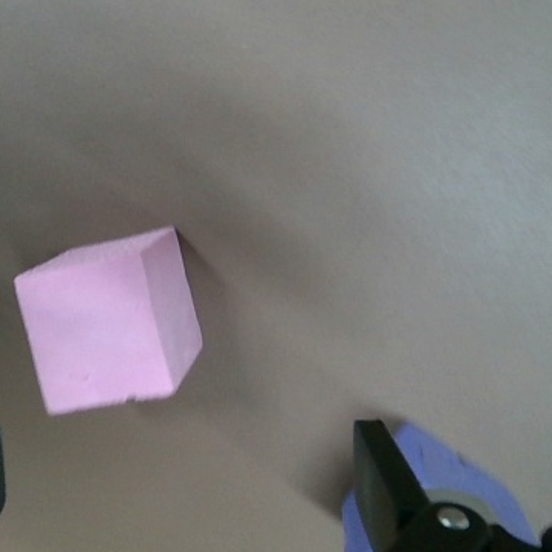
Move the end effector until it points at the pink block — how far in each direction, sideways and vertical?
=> left: 3.3cm and up: 1.1cm
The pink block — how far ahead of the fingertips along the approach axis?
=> 7.9cm
